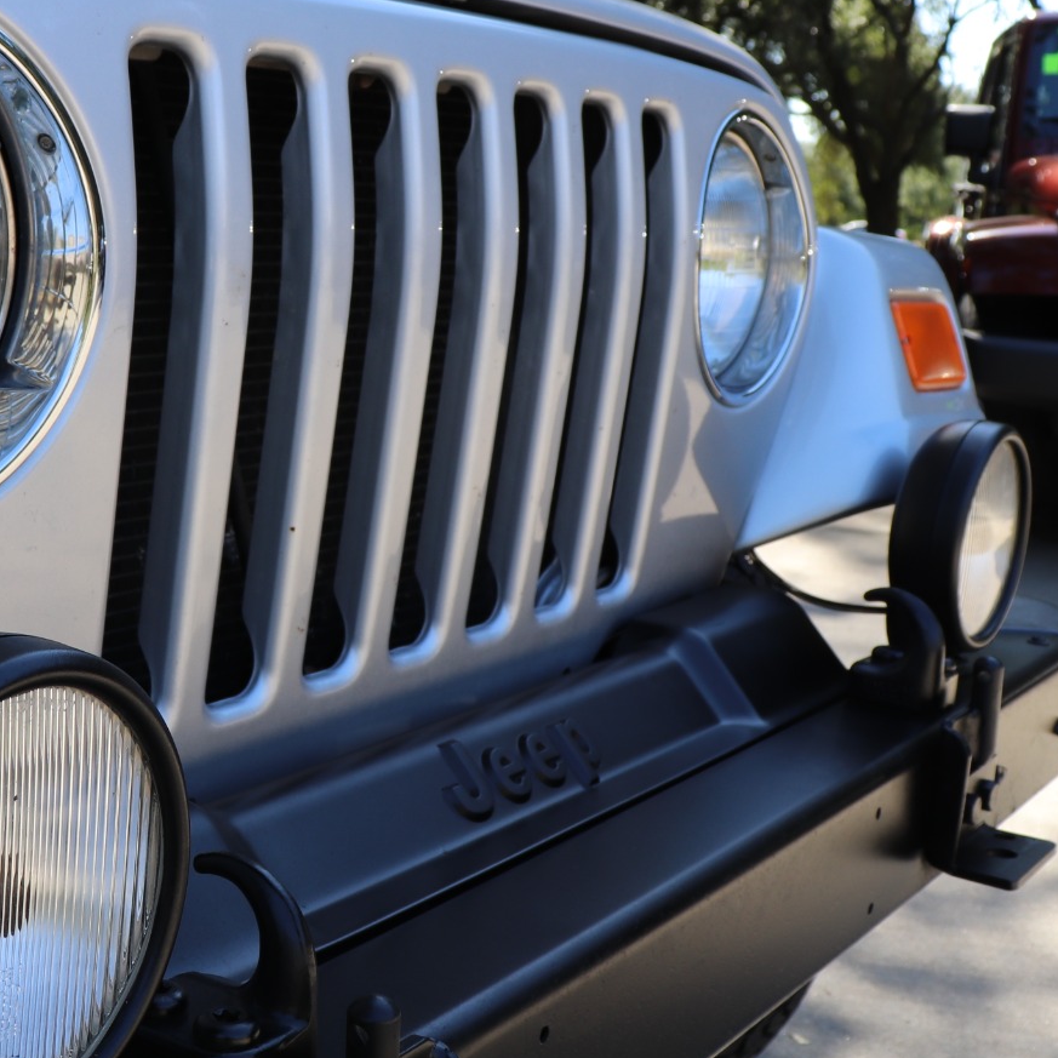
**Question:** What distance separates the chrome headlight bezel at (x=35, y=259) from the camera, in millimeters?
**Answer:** Looks like 1066 mm.

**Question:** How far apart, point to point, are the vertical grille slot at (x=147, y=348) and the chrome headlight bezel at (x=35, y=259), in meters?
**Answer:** I get 0.106 m.

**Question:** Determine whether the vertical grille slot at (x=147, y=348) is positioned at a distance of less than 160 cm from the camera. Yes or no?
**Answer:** yes

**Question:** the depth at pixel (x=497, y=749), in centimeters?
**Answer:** It's about 130.2 cm away.

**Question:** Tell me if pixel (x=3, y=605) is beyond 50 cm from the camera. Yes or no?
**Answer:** yes

